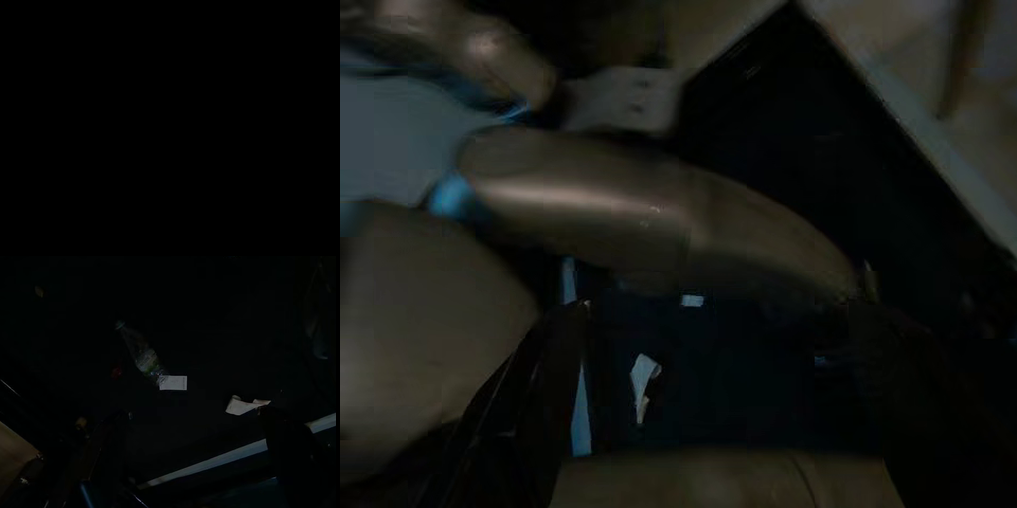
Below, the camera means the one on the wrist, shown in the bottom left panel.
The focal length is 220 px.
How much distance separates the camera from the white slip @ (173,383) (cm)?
62.3

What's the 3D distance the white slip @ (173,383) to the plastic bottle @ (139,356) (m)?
0.124

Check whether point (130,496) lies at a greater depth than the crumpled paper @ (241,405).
yes

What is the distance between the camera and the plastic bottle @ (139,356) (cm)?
57.1

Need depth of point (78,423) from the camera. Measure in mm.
714

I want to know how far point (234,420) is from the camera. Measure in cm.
70.7

